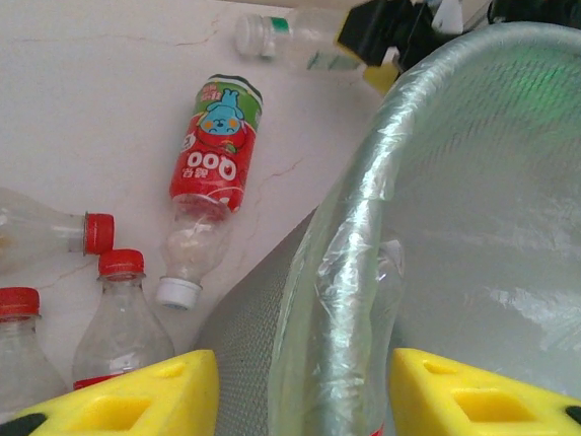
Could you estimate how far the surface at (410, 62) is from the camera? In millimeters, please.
366

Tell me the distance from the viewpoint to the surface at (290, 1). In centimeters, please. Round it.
53

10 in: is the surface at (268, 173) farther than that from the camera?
yep

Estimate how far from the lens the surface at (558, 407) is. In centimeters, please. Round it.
6

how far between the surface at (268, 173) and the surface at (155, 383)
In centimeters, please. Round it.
34

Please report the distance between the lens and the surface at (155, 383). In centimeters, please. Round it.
7

